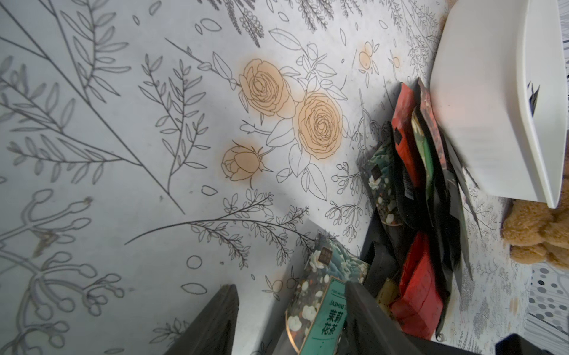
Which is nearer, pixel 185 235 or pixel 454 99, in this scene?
pixel 185 235

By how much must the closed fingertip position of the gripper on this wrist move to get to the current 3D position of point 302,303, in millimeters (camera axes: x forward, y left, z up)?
(14, -8, -14)

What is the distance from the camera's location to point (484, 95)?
6.20 inches

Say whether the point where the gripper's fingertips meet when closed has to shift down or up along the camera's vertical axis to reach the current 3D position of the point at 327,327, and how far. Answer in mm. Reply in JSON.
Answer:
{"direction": "down", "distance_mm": 27}

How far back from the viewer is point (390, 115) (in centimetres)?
17.0

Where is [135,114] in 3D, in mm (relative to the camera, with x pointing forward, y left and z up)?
(80, 61, 24)

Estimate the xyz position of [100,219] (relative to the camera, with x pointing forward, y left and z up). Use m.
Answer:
(0.075, 0.070, -0.014)

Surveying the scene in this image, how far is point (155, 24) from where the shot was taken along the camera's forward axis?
8.3 cm

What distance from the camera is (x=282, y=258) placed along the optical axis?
11.6 centimetres

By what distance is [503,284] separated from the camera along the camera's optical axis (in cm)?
36.5

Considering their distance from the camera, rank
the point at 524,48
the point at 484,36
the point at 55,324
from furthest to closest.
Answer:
the point at 484,36, the point at 524,48, the point at 55,324

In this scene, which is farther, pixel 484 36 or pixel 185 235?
pixel 484 36

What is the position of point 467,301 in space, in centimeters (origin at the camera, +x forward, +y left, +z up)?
(26.9, -24.2, -15.5)

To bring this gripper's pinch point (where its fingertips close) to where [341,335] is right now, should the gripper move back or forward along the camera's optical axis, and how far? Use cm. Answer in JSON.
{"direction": "forward", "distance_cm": 2.3}

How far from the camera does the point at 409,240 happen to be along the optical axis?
170mm

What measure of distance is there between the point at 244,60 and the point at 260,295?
0.12m

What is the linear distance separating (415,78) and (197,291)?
0.23m

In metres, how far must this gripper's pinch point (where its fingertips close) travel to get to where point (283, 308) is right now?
0.03

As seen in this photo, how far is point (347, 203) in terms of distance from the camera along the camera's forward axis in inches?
5.62

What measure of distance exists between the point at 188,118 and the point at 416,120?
0.486 feet

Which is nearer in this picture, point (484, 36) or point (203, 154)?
point (203, 154)

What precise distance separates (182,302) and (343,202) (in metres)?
0.11

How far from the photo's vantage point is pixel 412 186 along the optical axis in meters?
0.15

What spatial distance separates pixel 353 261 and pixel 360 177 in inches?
2.22

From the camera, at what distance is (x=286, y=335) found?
0.11 meters

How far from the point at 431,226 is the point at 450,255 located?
30mm

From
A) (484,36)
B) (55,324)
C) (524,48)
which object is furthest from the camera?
(484,36)
